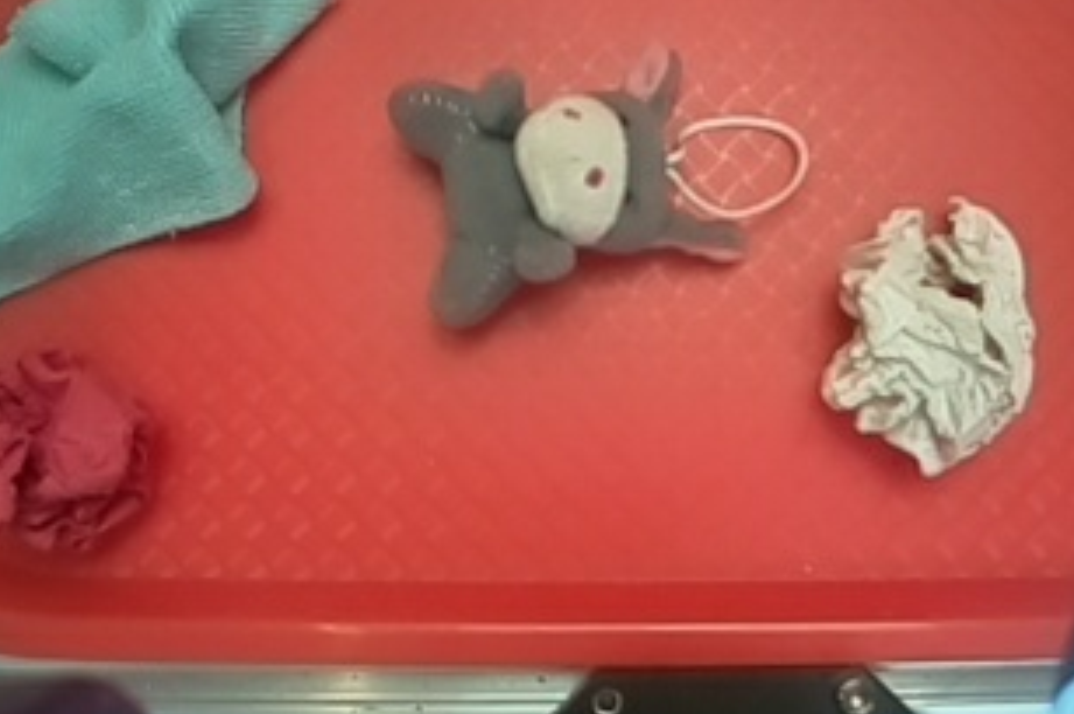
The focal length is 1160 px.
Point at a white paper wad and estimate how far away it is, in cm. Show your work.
Pixel: (939, 337)
Opposite edges: (914, 461), (958, 202)
Apparent size = √((958 - 914)² + (461 - 202)²) = 263 px
Physical size ≈ 6.4 cm
Depth = focal length · physical size / apparent size = 1160 · 6.4 / 263 = 28.2 cm
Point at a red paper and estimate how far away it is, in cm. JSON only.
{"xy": [43, 456], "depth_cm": 25.8}
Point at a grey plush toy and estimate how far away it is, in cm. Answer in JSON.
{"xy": [550, 180], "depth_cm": 25.5}
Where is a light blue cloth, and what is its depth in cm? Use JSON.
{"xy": [85, 117], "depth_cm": 26.5}
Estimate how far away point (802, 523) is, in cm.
28.9
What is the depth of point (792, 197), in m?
0.30
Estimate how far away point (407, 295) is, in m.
0.29
